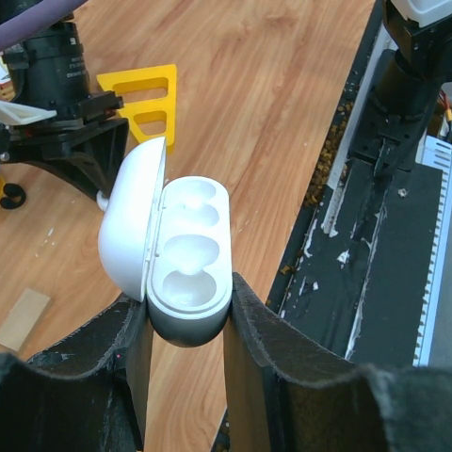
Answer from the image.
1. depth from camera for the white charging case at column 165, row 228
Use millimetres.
Roughly 126 mm from the viewpoint.
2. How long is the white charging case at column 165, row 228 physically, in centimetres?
6.4 cm.
